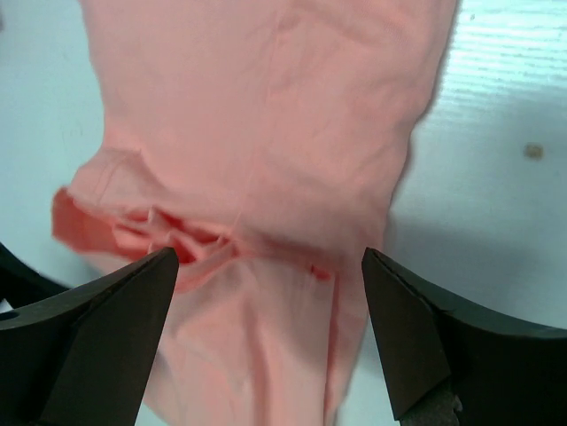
How close are the fingertips to the pink fabric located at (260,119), distance-wise?
=> The Euclidean distance from the gripper fingertips to the pink fabric is 2.9 inches.
